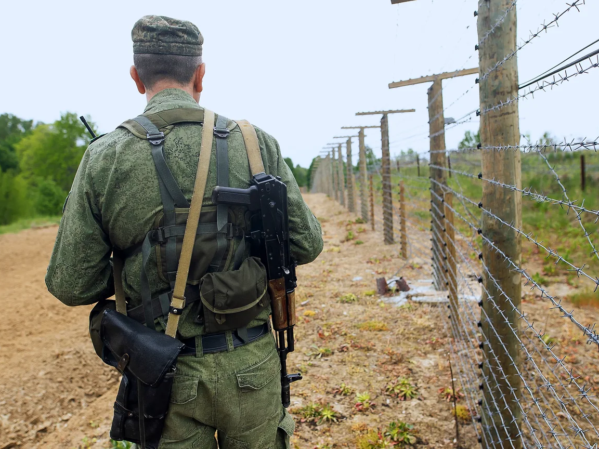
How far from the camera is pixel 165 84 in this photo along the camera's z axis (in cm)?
169

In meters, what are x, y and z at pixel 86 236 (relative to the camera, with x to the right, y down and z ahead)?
(-0.75, 0.04, 1.53)

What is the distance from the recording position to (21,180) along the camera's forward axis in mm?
27872

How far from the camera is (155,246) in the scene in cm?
154

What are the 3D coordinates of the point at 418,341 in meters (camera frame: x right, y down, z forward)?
(1.06, 1.05, 3.91)

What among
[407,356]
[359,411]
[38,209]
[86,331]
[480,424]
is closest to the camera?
[480,424]

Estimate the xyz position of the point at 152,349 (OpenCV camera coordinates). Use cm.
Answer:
(-50, 43, 149)

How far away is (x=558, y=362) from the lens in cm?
145

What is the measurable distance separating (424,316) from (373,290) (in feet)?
3.57

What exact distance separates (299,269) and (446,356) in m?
3.97

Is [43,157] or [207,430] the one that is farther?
[43,157]

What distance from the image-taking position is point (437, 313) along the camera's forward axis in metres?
4.48

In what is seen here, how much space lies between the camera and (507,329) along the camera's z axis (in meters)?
2.04

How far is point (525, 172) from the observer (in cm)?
1313

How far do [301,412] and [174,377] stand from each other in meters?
1.74

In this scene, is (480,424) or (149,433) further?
(480,424)

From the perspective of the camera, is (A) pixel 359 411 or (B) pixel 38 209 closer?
(A) pixel 359 411

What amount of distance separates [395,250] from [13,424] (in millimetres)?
5882

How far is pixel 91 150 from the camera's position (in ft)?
5.16

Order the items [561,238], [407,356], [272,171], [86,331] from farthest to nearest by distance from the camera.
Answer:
[561,238], [86,331], [407,356], [272,171]

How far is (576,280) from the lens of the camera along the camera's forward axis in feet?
18.1

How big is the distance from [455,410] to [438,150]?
8.39 ft

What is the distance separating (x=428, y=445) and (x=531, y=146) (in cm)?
194
